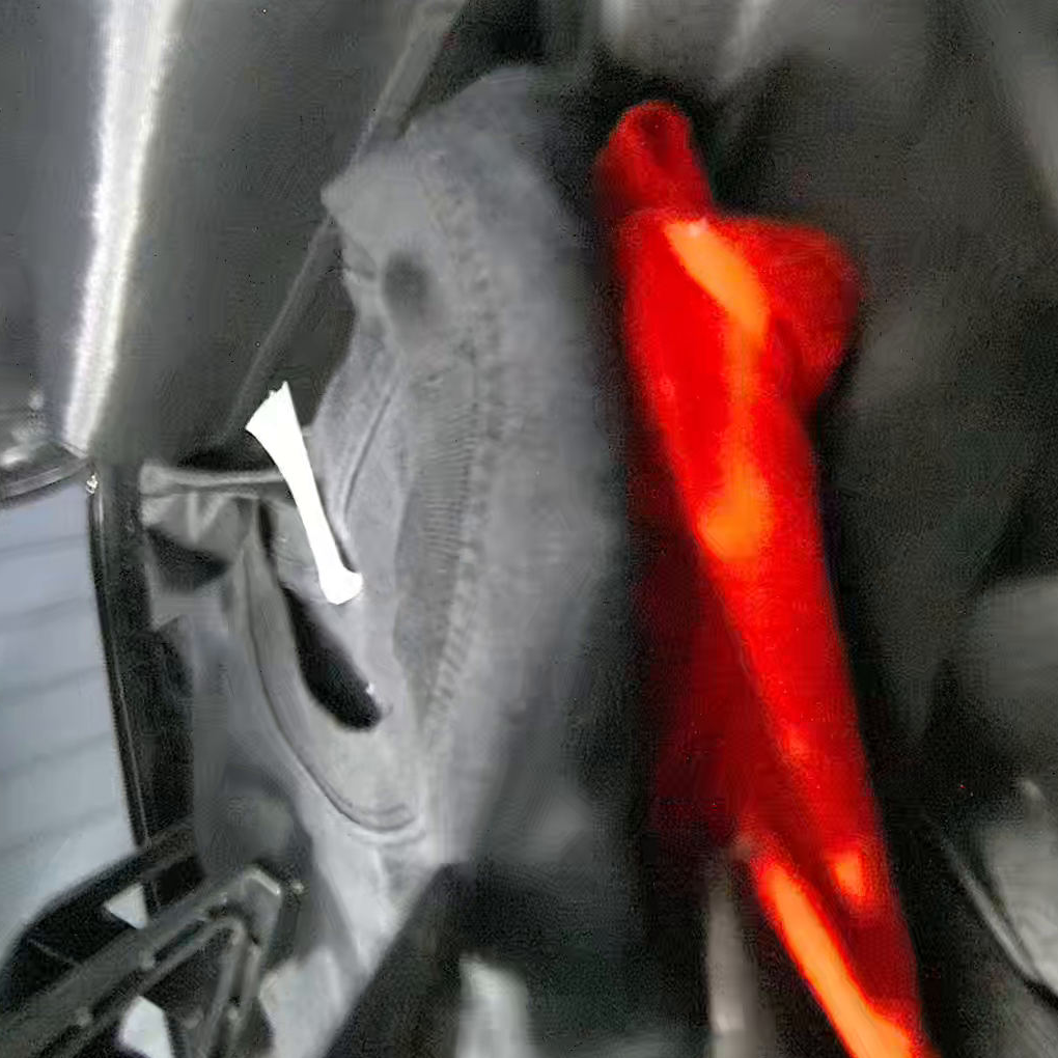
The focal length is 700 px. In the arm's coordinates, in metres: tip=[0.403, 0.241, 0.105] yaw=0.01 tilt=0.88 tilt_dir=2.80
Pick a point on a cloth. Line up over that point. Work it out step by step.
Cloth: at (740, 291)
Going straight down, the gripper lands at: (582, 906)
Error right in the picture ≈ 0.009 m
Error up in the picture ≈ 0.076 m
Picture right, in the arm's axes = (cos(yaw), sin(yaw)) = (cos(0.01), sin(0.01)) = (1.000, 0.010)
Picture up, in the arm's axes = (-sin(yaw), cos(yaw)) = (-0.010, 1.000)
Move = error right · picture right + error up · picture up = 0.009 · (1.000, 0.010) + 0.076 · (-0.010, 1.000) = (0.008, 0.076) m
New position = tip + move = (0.403, 0.241) + (0.008, 0.076) = (0.411, 0.317) m
Length of the move = √(0.008² + 0.076²) = 0.076 m
Lined up before moving (within 0.02 m)? 0.076 ≥ 0.02, so no
